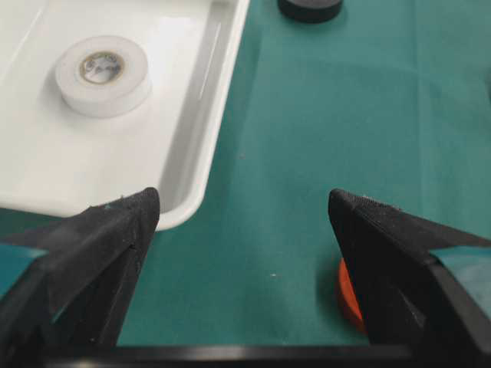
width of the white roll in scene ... 73 millimeters.
